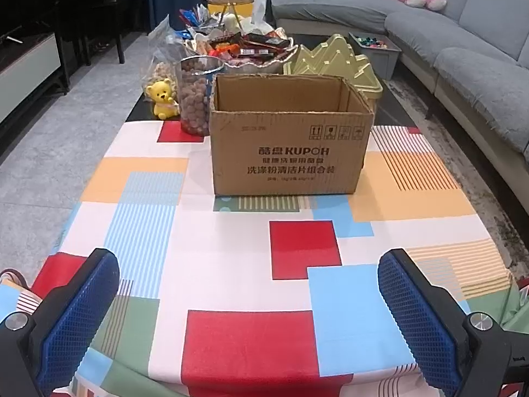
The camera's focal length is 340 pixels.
If a person has spotted the snacks at pixel (247,47), is looking rightward in the picture the right advice for finding the yellow bear toy at pixel (162,99)? Answer: No.
Within the frame, could more equal-width items be lined up side by side to the right of the yellow bear toy at pixel (162,99) than to its left? Answer: Yes.
Which of the snacks at pixel (247,47) or the worktop at pixel (253,268) leaves more empty space between itself and the top of the image? Answer: The worktop.
Does `assert z(the snacks at pixel (247,47)) >= z(the worktop at pixel (253,268))` pass, with z the distance along the camera's optical axis? Answer: Yes.
